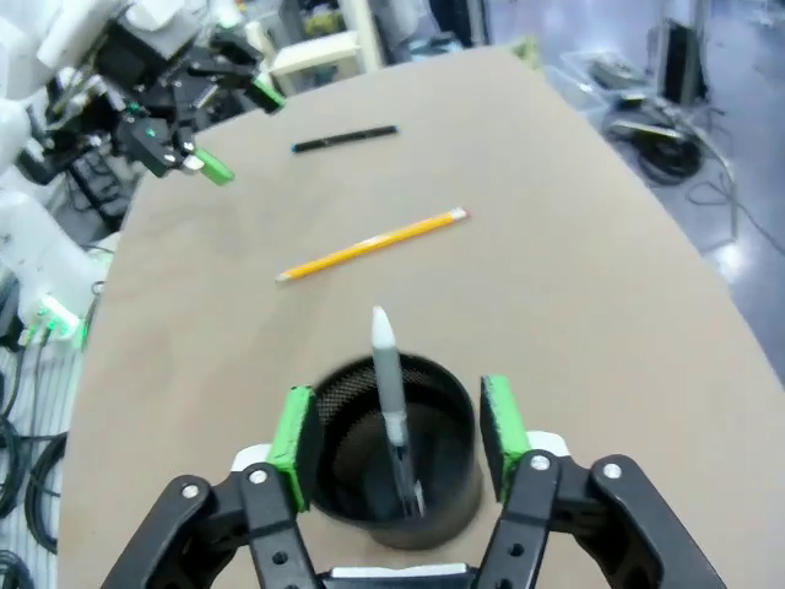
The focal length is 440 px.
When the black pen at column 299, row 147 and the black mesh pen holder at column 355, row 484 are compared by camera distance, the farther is the black pen.
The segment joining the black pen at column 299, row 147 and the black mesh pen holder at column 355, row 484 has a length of 41.2 cm.
